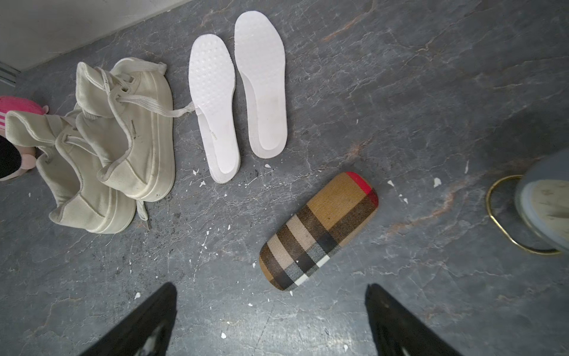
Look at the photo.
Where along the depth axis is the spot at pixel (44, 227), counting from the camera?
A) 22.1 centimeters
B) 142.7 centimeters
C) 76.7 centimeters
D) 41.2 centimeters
D
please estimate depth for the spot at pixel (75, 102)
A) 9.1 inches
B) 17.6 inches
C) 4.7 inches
B
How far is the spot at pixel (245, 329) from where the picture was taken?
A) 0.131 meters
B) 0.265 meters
B
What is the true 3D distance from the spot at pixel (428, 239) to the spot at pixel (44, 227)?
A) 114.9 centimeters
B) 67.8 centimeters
B
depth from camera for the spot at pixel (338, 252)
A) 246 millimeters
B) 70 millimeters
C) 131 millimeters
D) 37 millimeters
A
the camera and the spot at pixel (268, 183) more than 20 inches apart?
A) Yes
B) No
B
